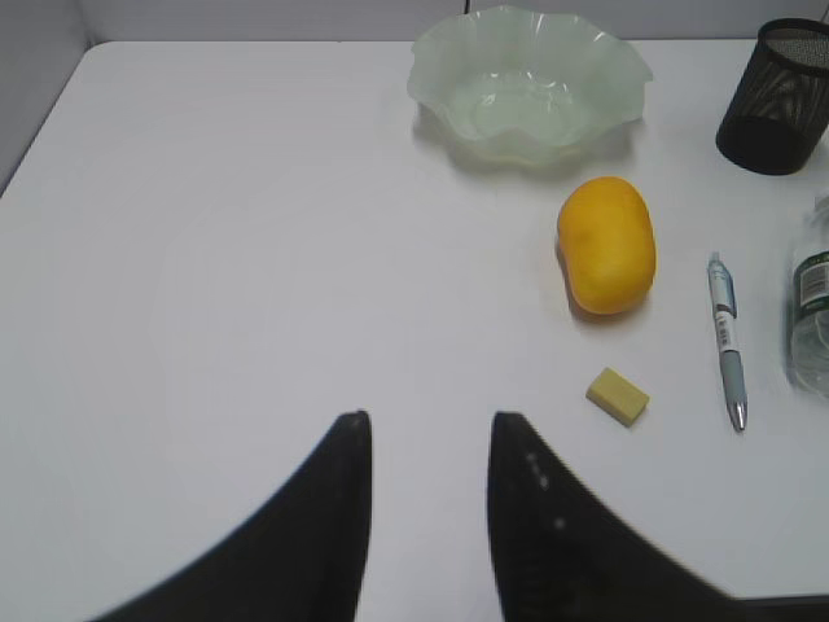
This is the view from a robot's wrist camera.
Reading the photo right to left like a line of Arabic text, do you come to the smooth yellow-orange mango after or before the photo's centre?
Before
For someone behind the camera facing the same way, is the bottle seen at 810,288 on their right-hand side?
Yes
If the picture were mirrored horizontally, on which side of the bottle seen at 810,288 would the eraser show up, right or left?
Right
